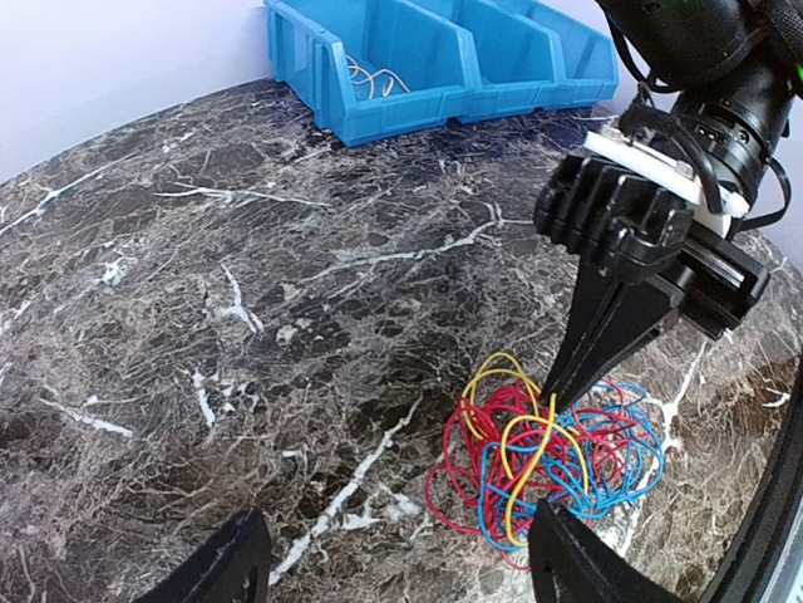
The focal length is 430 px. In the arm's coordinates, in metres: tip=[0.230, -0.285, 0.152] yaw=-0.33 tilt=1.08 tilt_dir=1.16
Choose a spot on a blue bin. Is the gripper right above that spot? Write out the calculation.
Blue bin: at (316, 37)
Spot straight below the gripper: (365, 563)
Gap right in the image ≈ -0.066 m
Gap up in the image ≈ 0.392 m
Image right, in the arm's axes = (cos(yaw), sin(yaw)) = (cos(-0.33), sin(-0.33)) = (0.946, -0.324)
Image up, in the arm's axes = (-sin(yaw), cos(yaw)) = (0.324, 0.946)
Move = gap right × image right + gap up × image up = -0.066 × (0.946, -0.324) + 0.392 × (0.324, 0.946) = (0.065, 0.392) m
New position = tip + move = (0.230, -0.285) + (0.065, 0.392) = (0.295, 0.107) m
Length of the move = √(0.065² + 0.392²) = 0.397 m
Lined up (within 0.02 m)? 0.397 ≥ 0.02, so no
